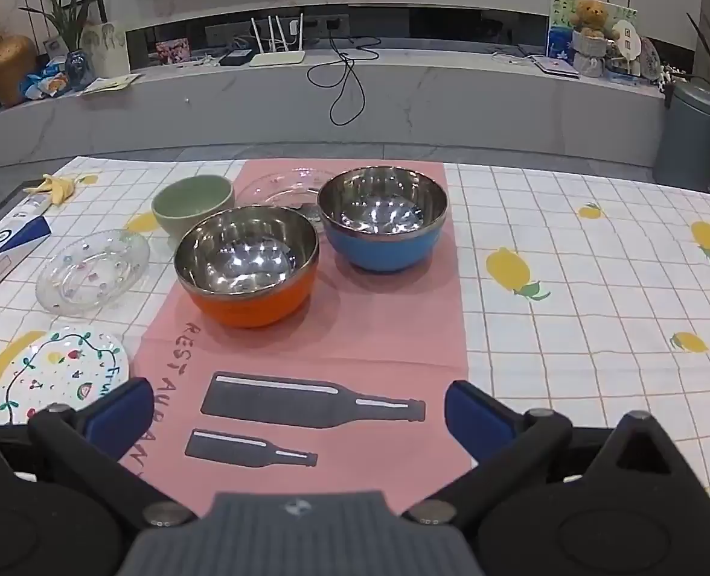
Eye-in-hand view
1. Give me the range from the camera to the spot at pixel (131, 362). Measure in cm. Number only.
36.2
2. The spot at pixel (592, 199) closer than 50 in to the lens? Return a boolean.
true
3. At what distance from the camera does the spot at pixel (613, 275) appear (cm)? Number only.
43.8
